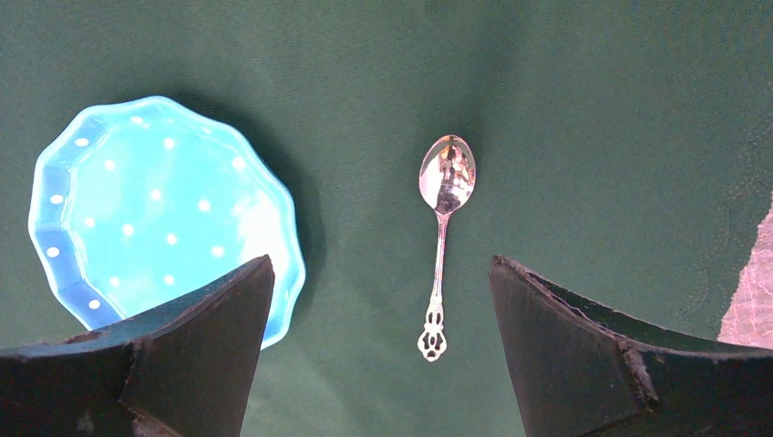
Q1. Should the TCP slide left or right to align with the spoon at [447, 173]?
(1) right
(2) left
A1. (1)

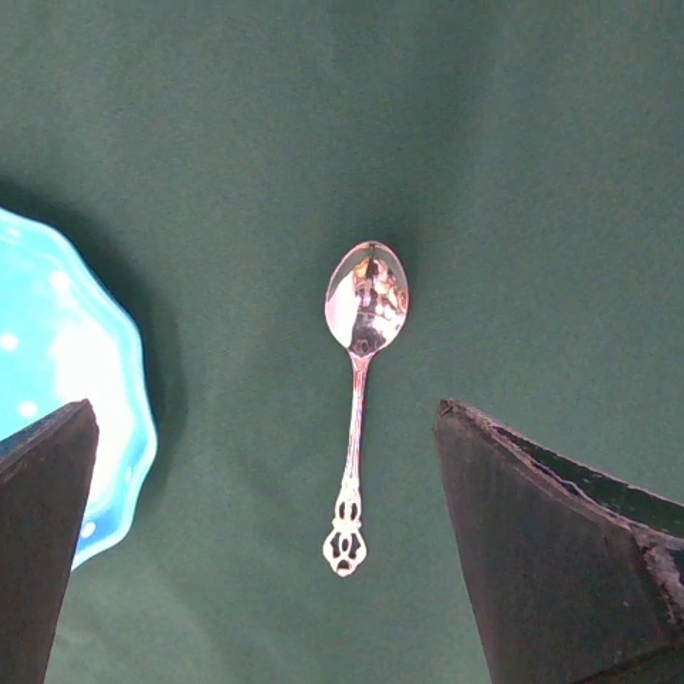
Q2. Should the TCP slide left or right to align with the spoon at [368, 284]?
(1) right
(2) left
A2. (1)

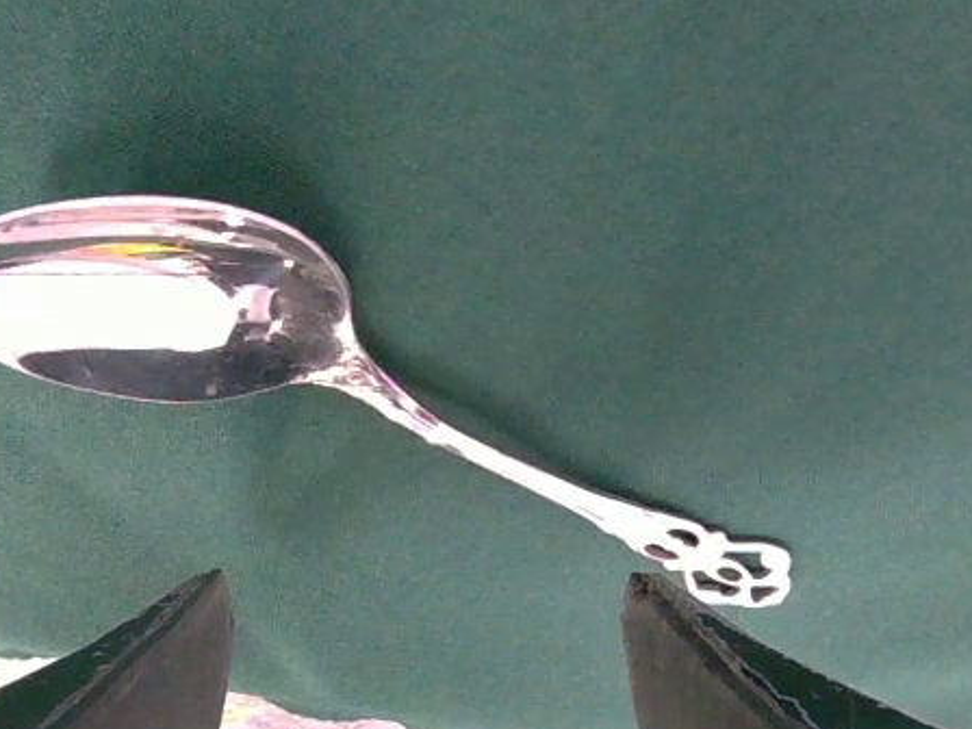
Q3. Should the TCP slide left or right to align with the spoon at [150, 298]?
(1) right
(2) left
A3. (2)

